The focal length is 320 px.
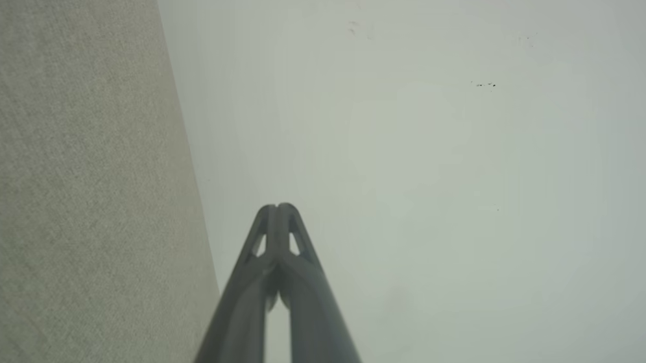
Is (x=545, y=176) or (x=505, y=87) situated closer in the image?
(x=505, y=87)

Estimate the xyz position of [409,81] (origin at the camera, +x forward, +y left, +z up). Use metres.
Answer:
(0.598, -0.155, 0.182)

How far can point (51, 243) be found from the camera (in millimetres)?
158

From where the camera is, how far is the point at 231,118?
0.612 meters

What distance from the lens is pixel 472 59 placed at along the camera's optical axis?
586 millimetres

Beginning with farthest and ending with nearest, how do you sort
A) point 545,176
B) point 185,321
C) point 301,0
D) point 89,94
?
point 545,176, point 301,0, point 185,321, point 89,94

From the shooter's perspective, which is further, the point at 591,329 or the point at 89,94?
the point at 591,329

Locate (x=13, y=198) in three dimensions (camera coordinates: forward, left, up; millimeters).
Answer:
(136, 151, -8)

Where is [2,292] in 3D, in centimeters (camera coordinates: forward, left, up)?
(12.9, 15.2, -5.3)

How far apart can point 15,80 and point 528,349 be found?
131.6 centimetres

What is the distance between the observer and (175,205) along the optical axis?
1.066 ft

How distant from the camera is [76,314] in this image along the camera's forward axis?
176 mm

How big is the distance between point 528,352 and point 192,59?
125.8cm

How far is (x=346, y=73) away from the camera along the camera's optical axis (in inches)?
22.91

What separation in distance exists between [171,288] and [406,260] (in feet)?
2.223

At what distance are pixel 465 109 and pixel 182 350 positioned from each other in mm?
619

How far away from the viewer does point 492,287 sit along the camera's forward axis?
94.4 centimetres

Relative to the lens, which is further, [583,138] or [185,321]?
[583,138]

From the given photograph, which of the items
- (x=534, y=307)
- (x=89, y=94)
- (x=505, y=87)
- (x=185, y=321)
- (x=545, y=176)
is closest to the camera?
(x=89, y=94)

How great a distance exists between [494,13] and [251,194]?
1.853 feet

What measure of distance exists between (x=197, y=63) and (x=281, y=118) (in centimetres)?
17.9

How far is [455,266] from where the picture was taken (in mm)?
885

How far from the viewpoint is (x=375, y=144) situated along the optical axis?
0.666 m
